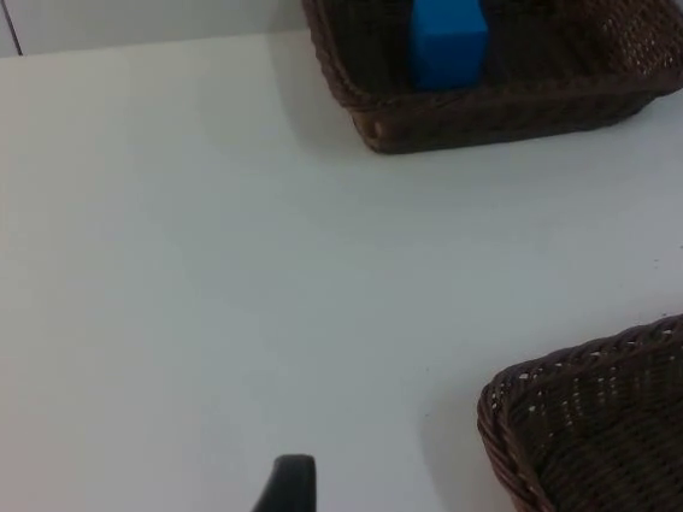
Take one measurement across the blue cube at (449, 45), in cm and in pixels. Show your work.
Actual size ≈ 5.8 cm
Endpoints: (410, 45), (486, 45)
Size in the image = 486 - 410 = 76 px
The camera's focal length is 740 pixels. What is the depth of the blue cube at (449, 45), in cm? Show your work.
Distance from the camera = focal length × actual size / size in the image = 740 × 5.8 / 76 = 56.5 cm
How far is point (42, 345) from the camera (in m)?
0.48
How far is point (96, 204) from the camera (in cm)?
55.2
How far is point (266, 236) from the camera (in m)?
0.54
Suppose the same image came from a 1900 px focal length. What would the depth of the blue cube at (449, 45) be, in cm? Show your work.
Distance from the camera = focal length × actual size / size in the image = 1900 × 5.8 / 76 = 145.0 cm
